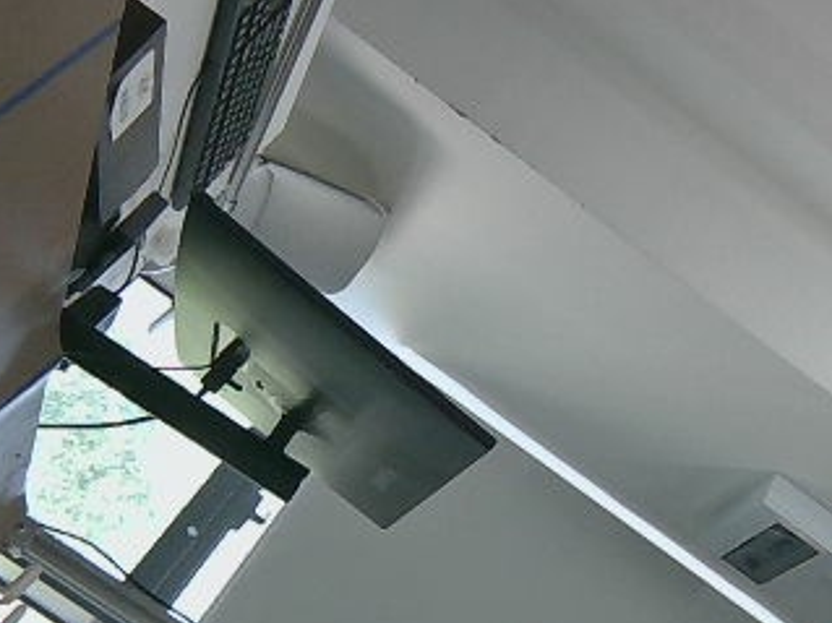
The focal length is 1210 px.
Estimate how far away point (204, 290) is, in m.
1.101
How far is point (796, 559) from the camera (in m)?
2.733
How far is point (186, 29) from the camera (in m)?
1.130
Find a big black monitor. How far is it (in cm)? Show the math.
Location: (329, 397)
Endpoints: (177, 267), (439, 486)
Span in pixels = sqrt((439 - 177)^2 + (486 - 267)^2) = 341 px
Physical span ≈ 31.1 cm
Distance = focal length * physical span / span in pixels = 1210 * 31.1 / 341 = 110.4 cm
